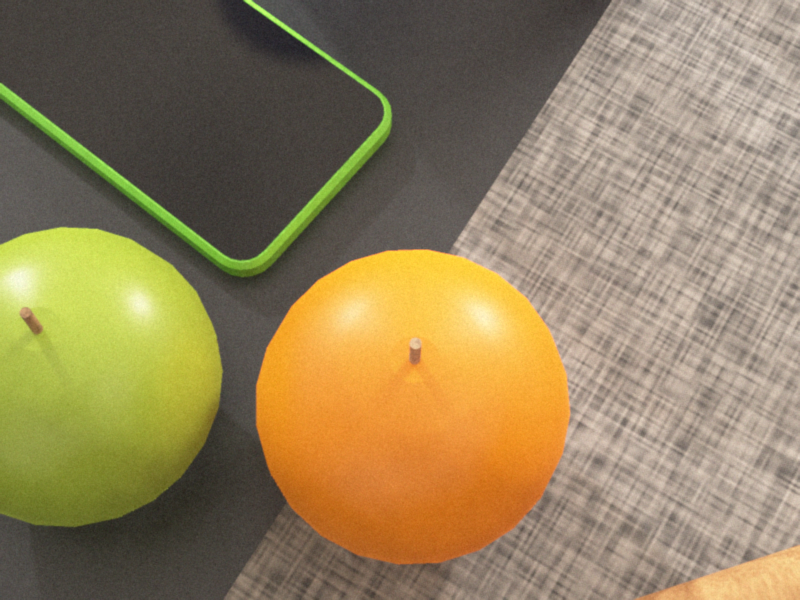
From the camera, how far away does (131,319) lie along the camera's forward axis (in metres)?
0.29

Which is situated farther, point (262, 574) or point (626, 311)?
point (626, 311)

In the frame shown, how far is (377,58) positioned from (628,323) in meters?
0.11

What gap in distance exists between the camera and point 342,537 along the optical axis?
0.29m

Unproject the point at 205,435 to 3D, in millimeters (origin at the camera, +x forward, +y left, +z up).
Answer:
(314, 47, -33)

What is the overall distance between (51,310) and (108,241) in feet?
0.09

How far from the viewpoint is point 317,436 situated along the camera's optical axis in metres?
0.28

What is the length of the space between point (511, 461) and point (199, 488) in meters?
0.10

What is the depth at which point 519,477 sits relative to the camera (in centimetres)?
28.8

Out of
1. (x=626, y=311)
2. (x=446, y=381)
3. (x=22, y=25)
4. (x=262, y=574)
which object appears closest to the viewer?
(x=446, y=381)

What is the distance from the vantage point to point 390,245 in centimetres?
36.6

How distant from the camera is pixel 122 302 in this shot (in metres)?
0.29

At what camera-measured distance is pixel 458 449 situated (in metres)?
0.28

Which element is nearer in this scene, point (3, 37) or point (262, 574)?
point (262, 574)

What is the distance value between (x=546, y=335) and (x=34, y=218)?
156 mm

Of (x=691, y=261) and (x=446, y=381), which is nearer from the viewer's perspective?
(x=446, y=381)

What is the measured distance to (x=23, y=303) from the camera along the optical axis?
11.36 inches

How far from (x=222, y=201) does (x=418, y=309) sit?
0.10 m

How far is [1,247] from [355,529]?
106mm

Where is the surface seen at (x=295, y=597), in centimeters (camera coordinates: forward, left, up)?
(33.0, 2.6, -7.5)

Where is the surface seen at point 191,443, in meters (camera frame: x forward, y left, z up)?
(0.306, 0.049, -0.034)

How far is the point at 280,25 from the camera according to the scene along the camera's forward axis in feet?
1.26

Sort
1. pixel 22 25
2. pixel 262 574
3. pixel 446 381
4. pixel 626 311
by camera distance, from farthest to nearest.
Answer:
pixel 22 25
pixel 626 311
pixel 262 574
pixel 446 381
